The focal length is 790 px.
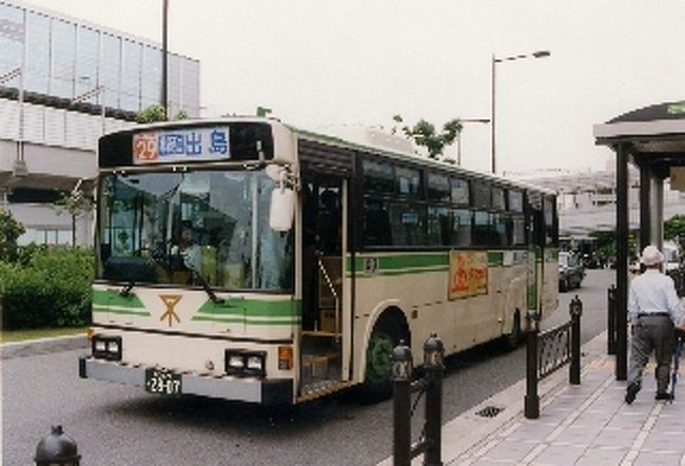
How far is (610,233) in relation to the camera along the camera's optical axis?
3120 inches

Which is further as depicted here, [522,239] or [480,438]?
[522,239]

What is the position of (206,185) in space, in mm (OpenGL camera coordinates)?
(-1356, 476, -7883)

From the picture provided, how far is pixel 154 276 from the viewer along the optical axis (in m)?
8.13

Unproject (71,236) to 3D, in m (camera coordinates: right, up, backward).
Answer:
(-13.42, -0.18, -39.25)

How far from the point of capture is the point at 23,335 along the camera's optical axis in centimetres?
1393

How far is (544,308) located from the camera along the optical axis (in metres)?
16.6

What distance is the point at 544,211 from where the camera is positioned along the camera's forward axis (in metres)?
16.4

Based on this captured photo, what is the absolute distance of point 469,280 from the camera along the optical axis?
12.1 meters

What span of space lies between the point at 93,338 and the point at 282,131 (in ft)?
10.3

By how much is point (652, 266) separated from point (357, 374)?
3.58 meters

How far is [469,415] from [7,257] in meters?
14.6

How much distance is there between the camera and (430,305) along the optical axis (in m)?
10.7

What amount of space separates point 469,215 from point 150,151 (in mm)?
5487

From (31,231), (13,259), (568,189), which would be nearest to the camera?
(13,259)

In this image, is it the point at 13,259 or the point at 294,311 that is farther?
the point at 13,259

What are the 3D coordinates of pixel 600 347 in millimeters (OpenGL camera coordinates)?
(4720, -2095, -14539)

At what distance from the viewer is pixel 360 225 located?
8953 millimetres

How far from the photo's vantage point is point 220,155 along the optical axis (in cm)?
779

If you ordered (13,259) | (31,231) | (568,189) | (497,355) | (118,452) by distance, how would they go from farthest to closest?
(568,189) > (31,231) > (13,259) > (497,355) > (118,452)

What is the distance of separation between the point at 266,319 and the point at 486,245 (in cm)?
616

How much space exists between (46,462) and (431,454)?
12.6 feet

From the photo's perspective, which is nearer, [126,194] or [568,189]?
[126,194]
